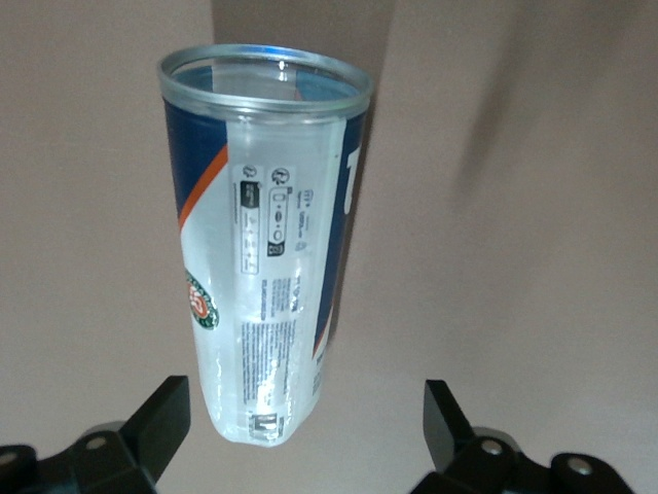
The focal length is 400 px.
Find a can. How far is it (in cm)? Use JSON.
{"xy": [265, 118], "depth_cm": 11.7}
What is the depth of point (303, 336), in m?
0.184
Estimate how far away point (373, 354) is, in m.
0.288
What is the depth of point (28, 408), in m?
0.378
